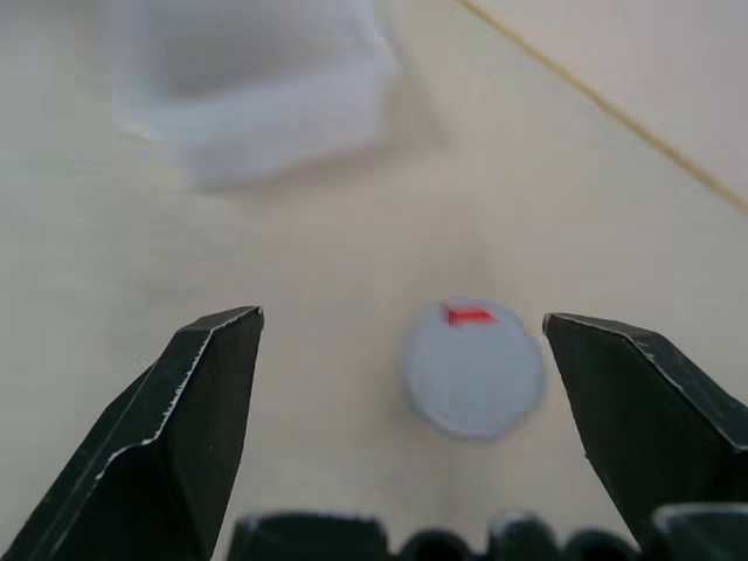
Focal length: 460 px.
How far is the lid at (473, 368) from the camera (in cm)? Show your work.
Real size ≈ 5.1 cm
Edge pixels: (473, 299), (473, 437)
Size in pixels = 437 − 299 = 138 px
Distance = focal length × real size / size in pixels = 460 × 5.1 / 138 = 17.0 cm
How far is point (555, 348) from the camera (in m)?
0.10
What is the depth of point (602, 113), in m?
0.23
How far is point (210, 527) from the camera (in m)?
0.07
